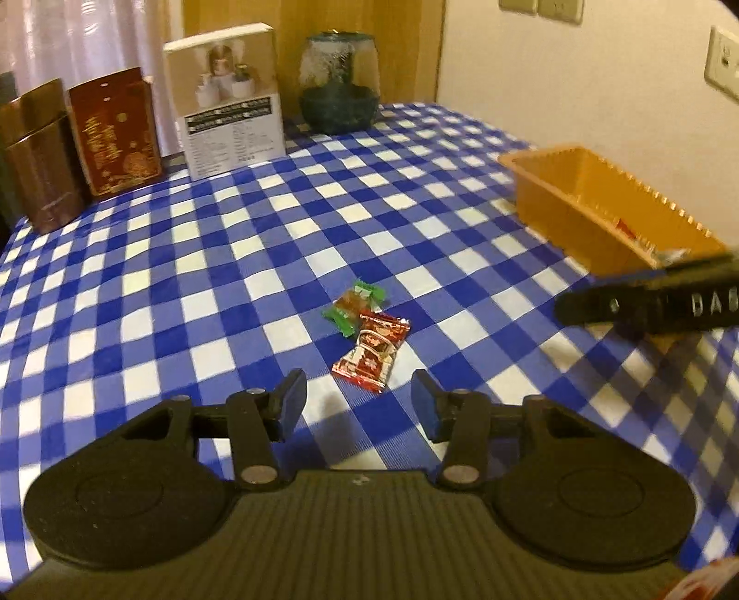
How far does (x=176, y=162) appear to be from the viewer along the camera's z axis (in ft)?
1.451

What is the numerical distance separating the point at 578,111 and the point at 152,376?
0.643 metres

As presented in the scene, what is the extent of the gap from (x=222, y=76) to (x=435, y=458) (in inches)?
17.06

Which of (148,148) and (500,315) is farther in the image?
(148,148)

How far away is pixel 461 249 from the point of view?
30.1 centimetres

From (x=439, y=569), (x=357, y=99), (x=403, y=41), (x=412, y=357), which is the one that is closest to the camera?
(x=439, y=569)

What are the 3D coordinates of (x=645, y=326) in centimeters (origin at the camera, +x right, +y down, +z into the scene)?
(11.9, 1.4, 10.7)

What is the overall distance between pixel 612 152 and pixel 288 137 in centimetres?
51.3

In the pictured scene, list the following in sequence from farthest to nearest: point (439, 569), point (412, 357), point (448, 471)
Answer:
point (412, 357) > point (448, 471) > point (439, 569)

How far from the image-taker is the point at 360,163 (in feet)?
1.396

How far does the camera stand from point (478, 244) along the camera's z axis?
308 millimetres

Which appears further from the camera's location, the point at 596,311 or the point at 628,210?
the point at 628,210

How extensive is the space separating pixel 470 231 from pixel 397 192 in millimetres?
97

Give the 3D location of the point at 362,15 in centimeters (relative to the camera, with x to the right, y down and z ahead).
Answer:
(0.5, -49.5, 47.0)

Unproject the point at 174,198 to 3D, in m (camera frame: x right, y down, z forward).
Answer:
(-0.225, -0.114, 0.368)

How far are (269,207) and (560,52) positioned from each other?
0.520 meters

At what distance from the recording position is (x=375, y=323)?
228mm

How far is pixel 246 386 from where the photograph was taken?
202mm

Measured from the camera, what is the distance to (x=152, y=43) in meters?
0.830

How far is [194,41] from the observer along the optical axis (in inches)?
11.58

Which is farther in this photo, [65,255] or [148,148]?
[148,148]

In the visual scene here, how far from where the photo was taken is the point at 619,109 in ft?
1.153

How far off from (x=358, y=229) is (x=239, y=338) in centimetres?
15.4
